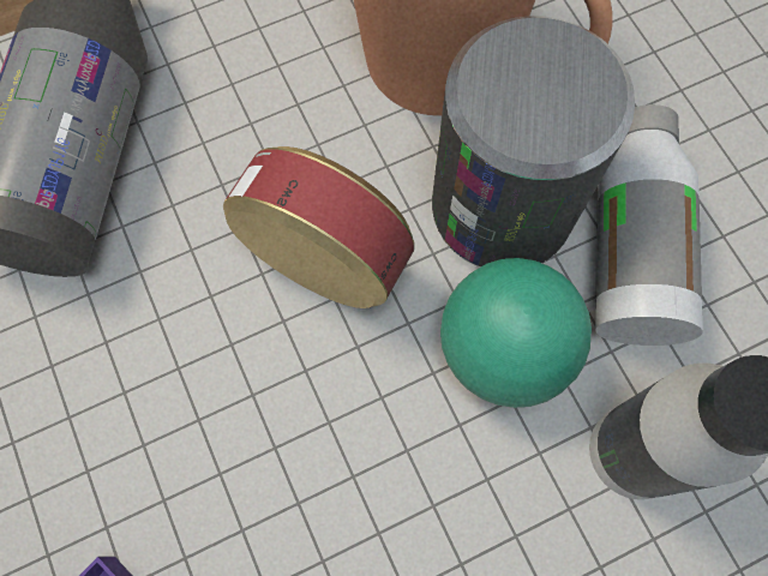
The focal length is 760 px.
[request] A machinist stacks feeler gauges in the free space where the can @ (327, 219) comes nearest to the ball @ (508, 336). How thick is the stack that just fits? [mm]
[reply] 24 millimetres
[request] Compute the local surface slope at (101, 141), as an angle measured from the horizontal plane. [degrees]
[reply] 70 deg
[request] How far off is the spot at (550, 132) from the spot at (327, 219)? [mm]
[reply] 93 millimetres
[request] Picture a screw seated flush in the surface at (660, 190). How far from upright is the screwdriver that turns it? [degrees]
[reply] 4 deg
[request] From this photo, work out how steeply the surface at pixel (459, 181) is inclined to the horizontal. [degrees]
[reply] 90 deg
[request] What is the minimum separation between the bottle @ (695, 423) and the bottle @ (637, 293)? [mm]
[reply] 30 millimetres
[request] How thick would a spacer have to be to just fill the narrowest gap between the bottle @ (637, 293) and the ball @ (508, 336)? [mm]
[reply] 8 millimetres
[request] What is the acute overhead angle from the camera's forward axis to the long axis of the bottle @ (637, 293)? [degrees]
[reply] 7 deg
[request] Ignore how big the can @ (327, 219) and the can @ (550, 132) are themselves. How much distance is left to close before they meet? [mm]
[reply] 22 millimetres
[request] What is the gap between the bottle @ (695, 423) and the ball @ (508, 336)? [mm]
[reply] 22 millimetres
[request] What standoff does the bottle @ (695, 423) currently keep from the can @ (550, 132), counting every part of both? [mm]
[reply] 79 millimetres
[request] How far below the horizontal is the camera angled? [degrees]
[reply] 71 deg
